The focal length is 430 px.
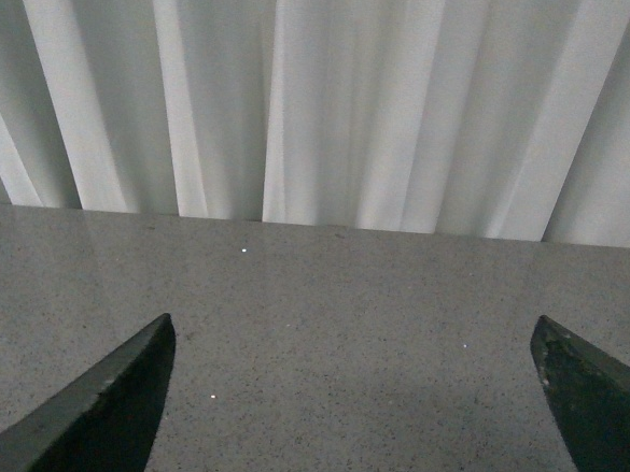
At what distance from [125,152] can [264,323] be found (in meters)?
0.349

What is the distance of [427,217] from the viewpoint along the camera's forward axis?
65.3cm

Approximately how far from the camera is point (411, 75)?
0.527 metres

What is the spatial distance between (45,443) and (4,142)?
2.325 ft

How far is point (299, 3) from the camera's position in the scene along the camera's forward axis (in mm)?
486

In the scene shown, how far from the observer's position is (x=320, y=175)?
632mm

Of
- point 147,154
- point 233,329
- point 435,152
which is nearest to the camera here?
point 233,329

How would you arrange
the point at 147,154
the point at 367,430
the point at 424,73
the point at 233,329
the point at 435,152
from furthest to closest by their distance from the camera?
1. the point at 147,154
2. the point at 435,152
3. the point at 424,73
4. the point at 233,329
5. the point at 367,430

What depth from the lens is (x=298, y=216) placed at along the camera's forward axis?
0.664 m

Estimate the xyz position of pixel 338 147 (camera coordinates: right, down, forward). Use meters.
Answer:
(0.034, -0.127, 0.622)

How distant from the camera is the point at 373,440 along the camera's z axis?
366 millimetres

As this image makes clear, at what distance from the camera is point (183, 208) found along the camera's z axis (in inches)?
26.62

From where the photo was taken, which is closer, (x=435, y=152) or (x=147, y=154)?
(x=435, y=152)

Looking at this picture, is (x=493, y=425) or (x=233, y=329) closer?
(x=493, y=425)

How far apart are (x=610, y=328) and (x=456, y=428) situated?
0.852 feet

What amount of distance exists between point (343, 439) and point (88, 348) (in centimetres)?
27.4

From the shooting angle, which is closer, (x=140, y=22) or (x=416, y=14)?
(x=416, y=14)

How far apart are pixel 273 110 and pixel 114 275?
0.296 meters

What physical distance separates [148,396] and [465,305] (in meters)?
0.494

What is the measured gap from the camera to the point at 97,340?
17.66 inches

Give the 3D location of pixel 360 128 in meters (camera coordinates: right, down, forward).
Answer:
(0.063, -0.151, 0.605)

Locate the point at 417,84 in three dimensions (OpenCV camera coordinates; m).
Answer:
(0.126, -0.187, 0.532)

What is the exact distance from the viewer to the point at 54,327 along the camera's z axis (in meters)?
0.462
